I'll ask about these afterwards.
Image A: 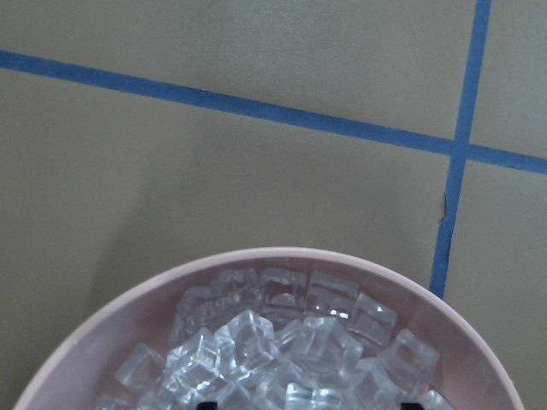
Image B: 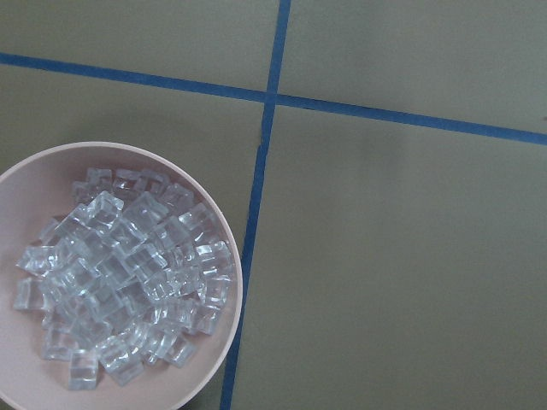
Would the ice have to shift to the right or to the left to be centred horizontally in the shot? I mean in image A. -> left
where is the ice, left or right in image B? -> left
